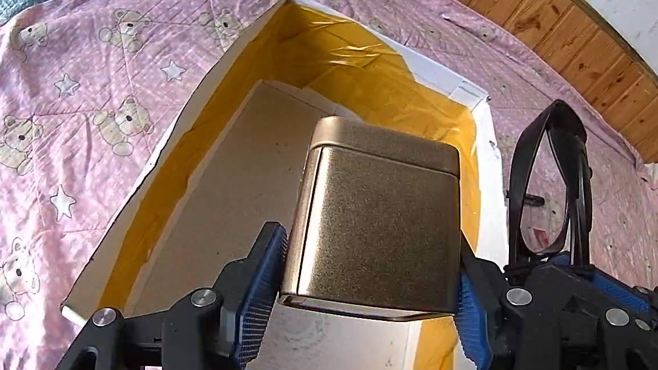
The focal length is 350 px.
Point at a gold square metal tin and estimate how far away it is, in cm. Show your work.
Position in the image: (378, 214)
Endpoints: (295, 209), (461, 234)
Size in the image = sqrt((461 - 295)**2 + (234 - 209)**2) = 168 px
True size ~ 4.5 cm
Depth = focal length * true size / size in the image = 350 * 4.5 / 168 = 9.4 cm
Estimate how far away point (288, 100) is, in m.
0.38
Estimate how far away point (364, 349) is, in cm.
24.9
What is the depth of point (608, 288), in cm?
10.7
